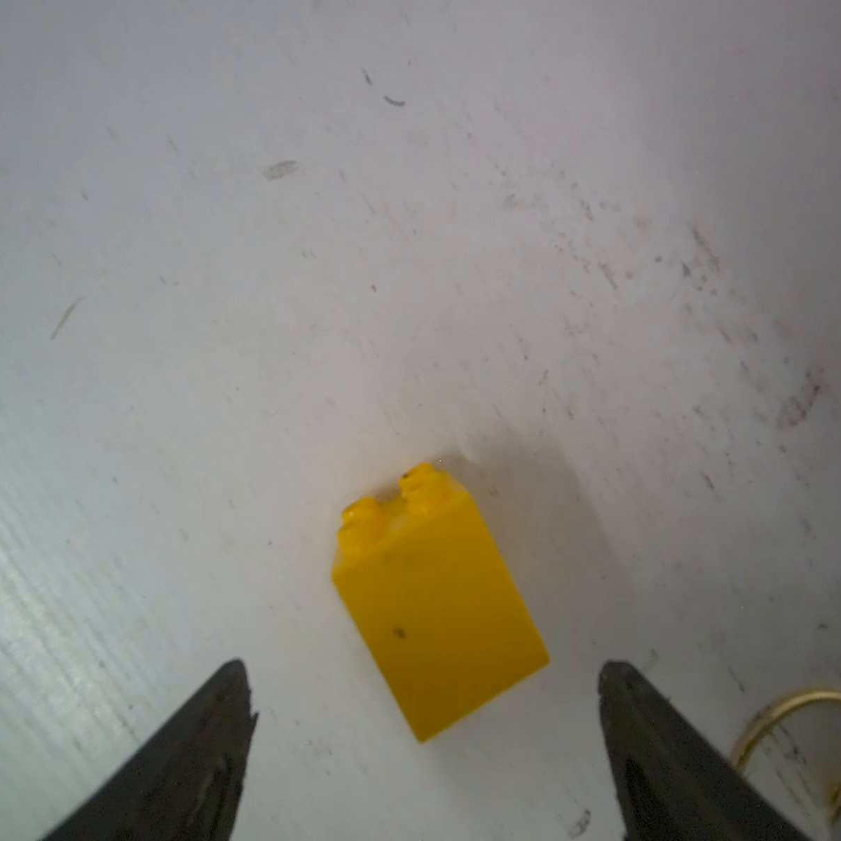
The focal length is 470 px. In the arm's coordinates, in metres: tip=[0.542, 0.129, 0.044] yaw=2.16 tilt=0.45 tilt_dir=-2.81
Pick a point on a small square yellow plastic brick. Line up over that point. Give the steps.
Small square yellow plastic brick: at (424, 585)
Where the gripper would land: (413, 680)
Error right in the image ≈ 0.003 m
Error up in the image ≈ 0.019 m
Image right, in the arm's axes = (cos(yaw), sin(yaw)) = (cos(2.16), sin(2.16)) = (-0.556, 0.831)
Image up, in the arm's axes = (-sin(yaw), cos(yaw)) = (-0.831, -0.556)
Move = error right * image right + error up * image up = 0.003 * (-0.556, 0.831) + 0.019 * (-0.831, -0.556) = (-0.017, -0.008) m
New position = tip + move = (0.542, 0.129) + (-0.017, -0.008) = (0.525, 0.121) m
Distance to move = sqrt((-0.017)^2 + (-0.008)^2) = 0.019 m
Lined up to begin with (within 0.02 m)? 0.019 < 0.02, so yes
